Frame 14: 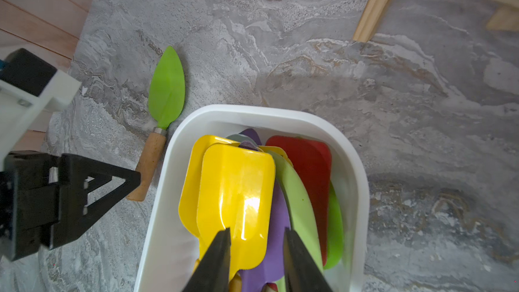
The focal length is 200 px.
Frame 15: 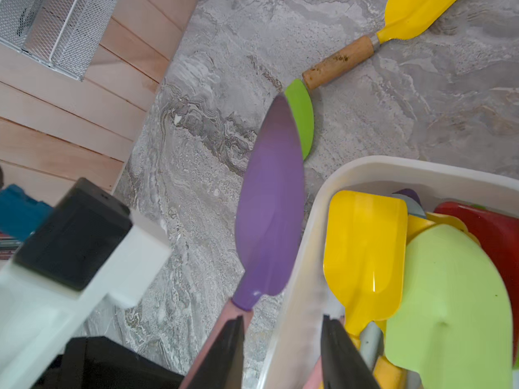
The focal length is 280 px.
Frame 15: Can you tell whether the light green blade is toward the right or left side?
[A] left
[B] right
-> [B]
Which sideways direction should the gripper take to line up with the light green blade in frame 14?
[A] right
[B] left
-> [B]
